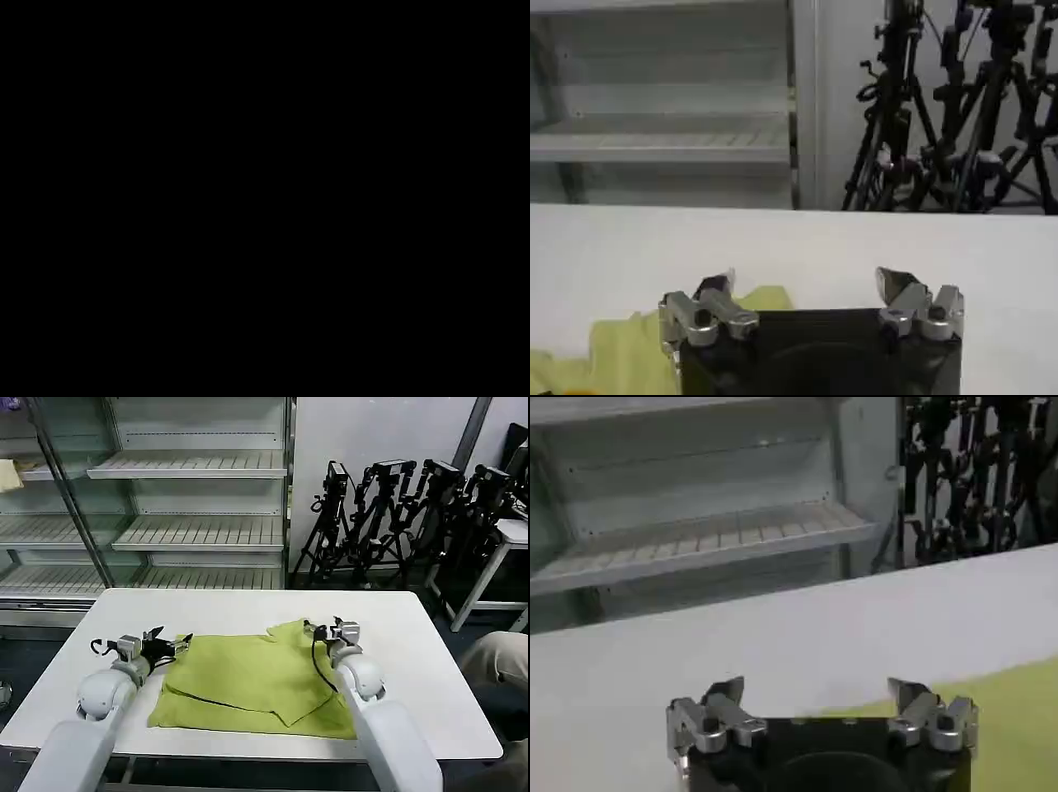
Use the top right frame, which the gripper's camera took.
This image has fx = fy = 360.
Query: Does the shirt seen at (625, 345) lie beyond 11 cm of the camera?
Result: yes
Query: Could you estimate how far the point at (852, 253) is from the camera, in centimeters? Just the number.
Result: 34.9
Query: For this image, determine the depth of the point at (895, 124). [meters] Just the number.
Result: 0.844
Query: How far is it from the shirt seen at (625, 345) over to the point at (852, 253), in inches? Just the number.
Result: 8.2
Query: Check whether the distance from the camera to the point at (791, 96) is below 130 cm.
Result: yes
